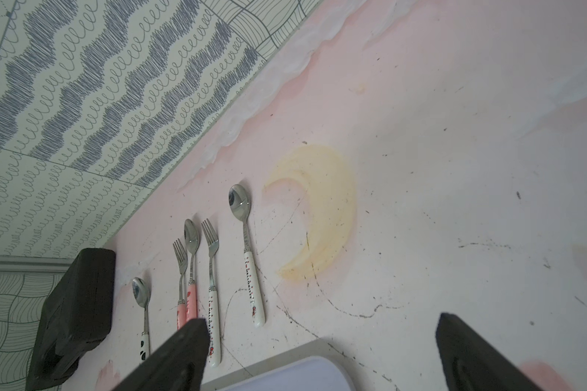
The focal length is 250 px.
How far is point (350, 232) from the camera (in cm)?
24.7
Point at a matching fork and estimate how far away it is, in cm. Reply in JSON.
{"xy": [210, 234], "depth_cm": 38.7}
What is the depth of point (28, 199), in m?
0.513
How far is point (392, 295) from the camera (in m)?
0.207
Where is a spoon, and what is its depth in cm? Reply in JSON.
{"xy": [239, 203], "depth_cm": 34.5}
